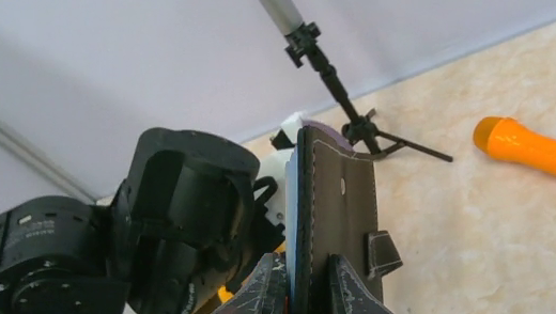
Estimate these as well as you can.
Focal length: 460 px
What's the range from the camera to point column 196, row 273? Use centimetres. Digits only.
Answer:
28.4
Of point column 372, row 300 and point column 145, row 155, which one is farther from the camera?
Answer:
point column 145, row 155
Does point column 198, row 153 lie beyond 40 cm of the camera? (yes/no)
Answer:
no
